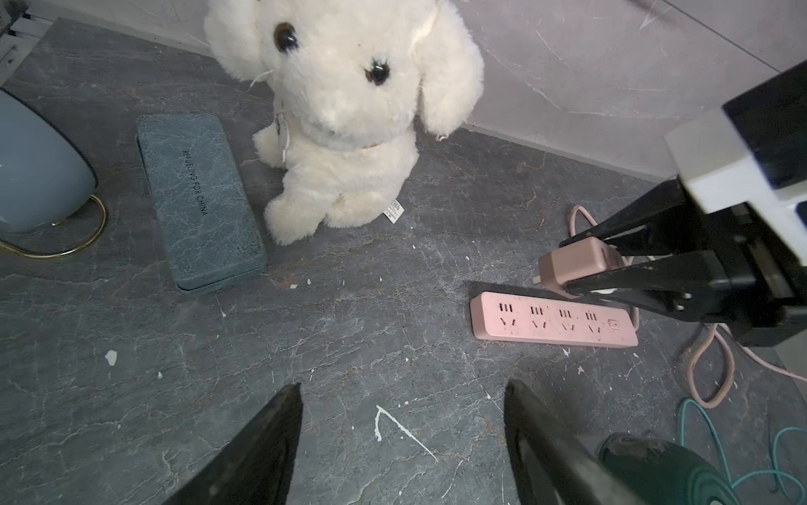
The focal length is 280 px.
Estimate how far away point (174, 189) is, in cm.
23.6
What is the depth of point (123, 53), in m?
0.310
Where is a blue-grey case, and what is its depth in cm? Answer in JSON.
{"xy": [214, 246], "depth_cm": 22.7}
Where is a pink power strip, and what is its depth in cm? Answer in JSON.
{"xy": [511, 318], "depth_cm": 30.6}
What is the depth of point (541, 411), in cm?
7.2
